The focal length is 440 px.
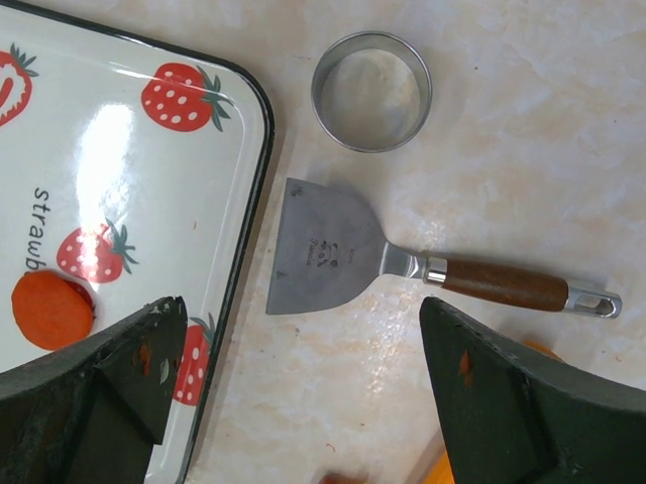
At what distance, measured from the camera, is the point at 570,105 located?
0.920 ft

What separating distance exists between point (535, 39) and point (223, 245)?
0.808 ft

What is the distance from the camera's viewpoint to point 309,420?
1.106 ft

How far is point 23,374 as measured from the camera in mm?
80

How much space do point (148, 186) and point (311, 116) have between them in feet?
0.42

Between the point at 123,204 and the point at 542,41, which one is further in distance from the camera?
the point at 123,204

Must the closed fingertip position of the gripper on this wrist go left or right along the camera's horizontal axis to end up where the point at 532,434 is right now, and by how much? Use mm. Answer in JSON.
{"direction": "right", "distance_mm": 44}

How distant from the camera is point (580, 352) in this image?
30.9cm

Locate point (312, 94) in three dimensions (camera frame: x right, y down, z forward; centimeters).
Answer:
(-0.7, -9.5, 28.2)

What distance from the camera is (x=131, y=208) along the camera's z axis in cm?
31.7

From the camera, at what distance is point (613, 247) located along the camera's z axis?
294 millimetres

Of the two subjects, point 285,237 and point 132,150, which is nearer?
point 285,237

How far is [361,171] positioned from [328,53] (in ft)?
0.26

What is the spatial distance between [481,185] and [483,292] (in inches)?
2.82

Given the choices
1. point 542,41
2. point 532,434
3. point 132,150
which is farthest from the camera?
point 132,150

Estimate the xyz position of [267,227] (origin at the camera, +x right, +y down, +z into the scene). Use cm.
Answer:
(-4.0, -1.0, 31.2)

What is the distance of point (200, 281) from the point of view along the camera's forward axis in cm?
32.3

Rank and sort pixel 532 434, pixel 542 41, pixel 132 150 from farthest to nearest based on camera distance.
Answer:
pixel 132 150 > pixel 542 41 > pixel 532 434

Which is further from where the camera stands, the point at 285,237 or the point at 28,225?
the point at 28,225

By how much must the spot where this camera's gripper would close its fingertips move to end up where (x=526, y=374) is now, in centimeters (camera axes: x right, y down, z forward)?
(4.6, 0.4, -6.6)

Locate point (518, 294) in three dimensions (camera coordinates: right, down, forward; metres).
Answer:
(0.126, 0.034, 0.284)

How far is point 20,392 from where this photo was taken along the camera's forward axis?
67 mm

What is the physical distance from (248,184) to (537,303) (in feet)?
0.68

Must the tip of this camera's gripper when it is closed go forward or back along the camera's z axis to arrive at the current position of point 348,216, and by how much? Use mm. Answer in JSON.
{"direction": "forward", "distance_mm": 143}

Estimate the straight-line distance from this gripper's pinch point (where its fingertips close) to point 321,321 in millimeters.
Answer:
177

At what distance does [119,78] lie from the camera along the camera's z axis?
0.30 m

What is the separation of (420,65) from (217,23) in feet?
0.45
